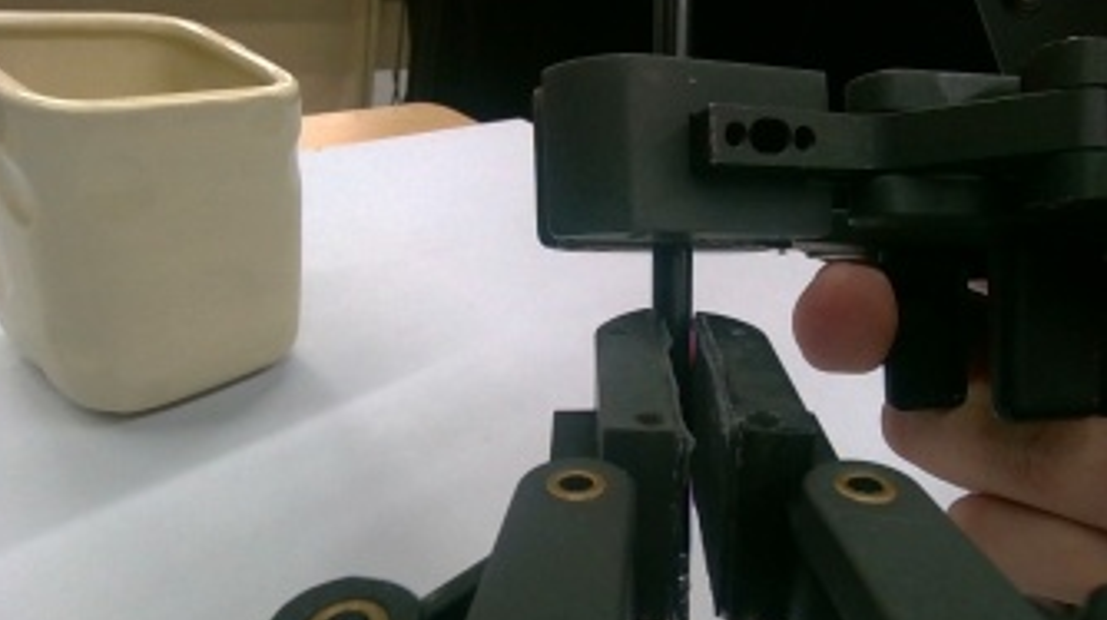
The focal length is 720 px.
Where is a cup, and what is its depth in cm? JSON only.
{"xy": [120, 121], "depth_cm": 18.6}
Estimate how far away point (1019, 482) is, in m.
0.13
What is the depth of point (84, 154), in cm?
18.5
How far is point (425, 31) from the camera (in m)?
1.42
